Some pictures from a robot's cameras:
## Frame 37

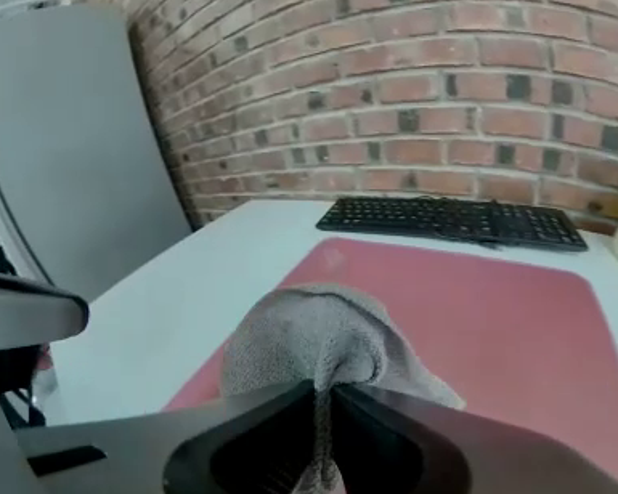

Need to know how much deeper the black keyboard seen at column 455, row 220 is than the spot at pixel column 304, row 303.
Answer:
23 centimetres
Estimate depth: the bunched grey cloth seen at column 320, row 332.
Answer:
10 centimetres
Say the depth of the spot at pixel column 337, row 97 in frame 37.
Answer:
44 centimetres
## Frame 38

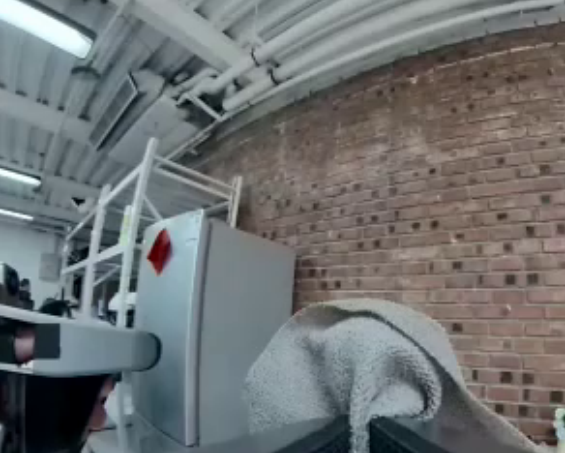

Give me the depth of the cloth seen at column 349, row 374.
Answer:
9 centimetres
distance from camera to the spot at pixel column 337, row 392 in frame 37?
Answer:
7 centimetres
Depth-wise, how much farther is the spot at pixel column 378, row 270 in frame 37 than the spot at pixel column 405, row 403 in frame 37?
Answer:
25 centimetres
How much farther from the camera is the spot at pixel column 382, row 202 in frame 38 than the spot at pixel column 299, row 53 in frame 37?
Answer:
82 centimetres
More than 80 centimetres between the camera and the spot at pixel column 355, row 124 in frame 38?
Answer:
yes
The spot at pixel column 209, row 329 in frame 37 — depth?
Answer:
27 centimetres
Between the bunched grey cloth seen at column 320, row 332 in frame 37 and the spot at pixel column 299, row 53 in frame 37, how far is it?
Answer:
55 centimetres
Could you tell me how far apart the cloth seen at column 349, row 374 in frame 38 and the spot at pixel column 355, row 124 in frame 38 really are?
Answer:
157 centimetres
